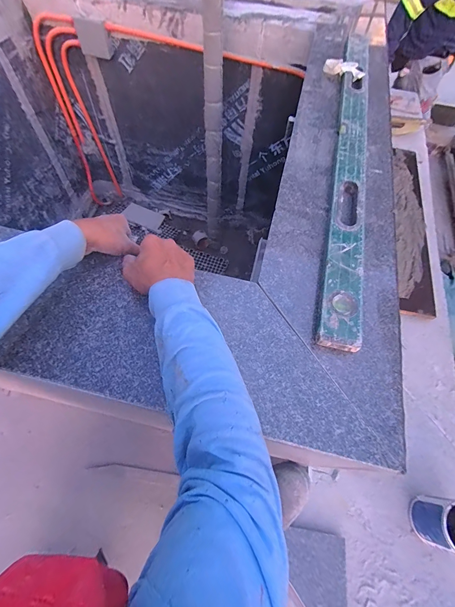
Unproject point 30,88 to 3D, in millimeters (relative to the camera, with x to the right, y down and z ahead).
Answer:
(-868, -948, 1272)

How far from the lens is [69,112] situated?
59.62 inches

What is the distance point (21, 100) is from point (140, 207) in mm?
823

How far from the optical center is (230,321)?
426 mm

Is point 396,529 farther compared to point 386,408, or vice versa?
point 396,529

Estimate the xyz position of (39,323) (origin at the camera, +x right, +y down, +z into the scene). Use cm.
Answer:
(-26.6, 2.8, 40.8)

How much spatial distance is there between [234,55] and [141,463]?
58.29 inches

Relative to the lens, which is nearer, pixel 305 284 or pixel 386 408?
pixel 386 408

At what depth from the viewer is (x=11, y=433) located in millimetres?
742

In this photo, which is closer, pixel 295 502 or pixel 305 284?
pixel 305 284

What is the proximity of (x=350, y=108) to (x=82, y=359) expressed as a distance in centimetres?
77.3

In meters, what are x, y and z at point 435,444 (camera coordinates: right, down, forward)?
(0.564, 0.382, 0.783)

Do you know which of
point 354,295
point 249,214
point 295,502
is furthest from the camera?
point 249,214

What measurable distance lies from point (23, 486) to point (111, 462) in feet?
0.68

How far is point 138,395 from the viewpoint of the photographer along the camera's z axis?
369 millimetres

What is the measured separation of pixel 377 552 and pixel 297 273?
0.69 meters

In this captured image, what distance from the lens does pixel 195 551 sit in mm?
193

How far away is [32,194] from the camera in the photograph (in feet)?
4.76

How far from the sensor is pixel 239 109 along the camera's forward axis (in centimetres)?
136.7

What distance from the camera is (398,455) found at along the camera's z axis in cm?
35.0

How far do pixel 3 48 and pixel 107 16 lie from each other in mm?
428

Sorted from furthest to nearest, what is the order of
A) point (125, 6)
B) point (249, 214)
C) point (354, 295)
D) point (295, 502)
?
point (249, 214) → point (125, 6) → point (295, 502) → point (354, 295)

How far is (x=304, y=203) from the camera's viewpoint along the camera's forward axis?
554mm
